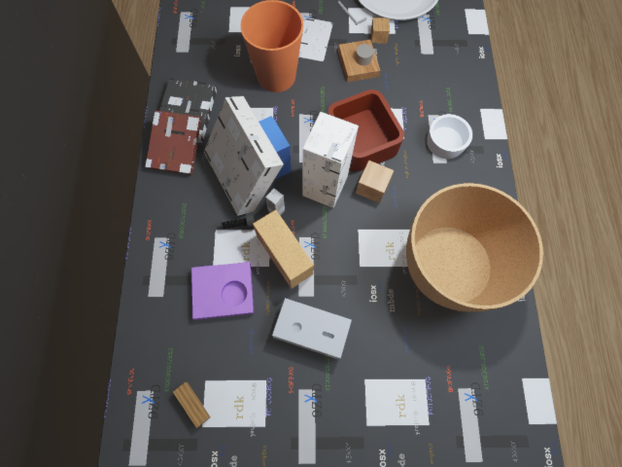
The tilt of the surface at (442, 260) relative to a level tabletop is 0°.
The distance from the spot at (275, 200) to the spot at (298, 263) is 0.094 metres.
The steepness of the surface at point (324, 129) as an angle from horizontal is 0°.
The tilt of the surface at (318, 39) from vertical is 90°.
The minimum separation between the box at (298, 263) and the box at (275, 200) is 0.007 metres.
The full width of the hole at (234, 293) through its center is 0.036 metres.
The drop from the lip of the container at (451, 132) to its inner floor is 0.025 metres.
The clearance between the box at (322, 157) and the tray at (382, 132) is 0.012 metres.
